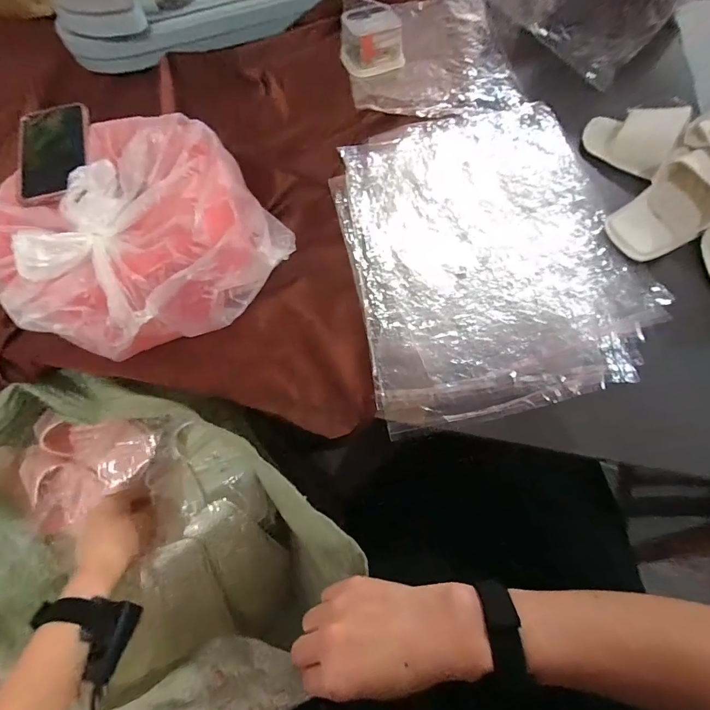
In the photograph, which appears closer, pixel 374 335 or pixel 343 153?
pixel 374 335

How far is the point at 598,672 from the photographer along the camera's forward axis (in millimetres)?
277

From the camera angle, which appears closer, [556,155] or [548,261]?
[548,261]

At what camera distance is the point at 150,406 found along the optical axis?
1.507 ft

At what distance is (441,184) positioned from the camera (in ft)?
1.826

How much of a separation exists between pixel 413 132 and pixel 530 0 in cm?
35.8

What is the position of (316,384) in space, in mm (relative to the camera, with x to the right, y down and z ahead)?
(-45, 35, 461)

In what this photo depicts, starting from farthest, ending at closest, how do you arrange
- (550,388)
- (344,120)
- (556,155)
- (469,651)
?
1. (344,120)
2. (556,155)
3. (550,388)
4. (469,651)

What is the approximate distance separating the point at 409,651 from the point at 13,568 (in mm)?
508

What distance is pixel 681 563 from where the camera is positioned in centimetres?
81.9

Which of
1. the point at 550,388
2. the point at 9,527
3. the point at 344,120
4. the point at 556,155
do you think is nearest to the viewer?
the point at 550,388

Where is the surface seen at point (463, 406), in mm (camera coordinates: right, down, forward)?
(119, 57, 433)

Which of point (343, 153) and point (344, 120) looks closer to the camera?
point (343, 153)

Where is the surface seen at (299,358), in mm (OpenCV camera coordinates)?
(-68, 4, 483)

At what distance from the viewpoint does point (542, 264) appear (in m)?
0.493

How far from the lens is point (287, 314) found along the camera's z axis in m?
0.524

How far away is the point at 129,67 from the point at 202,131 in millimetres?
436

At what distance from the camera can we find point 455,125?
589 mm

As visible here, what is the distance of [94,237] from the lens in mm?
396

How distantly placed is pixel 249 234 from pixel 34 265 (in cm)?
20.9

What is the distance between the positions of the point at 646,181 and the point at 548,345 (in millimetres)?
273

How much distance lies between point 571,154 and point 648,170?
0.099 meters

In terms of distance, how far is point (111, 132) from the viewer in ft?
1.577
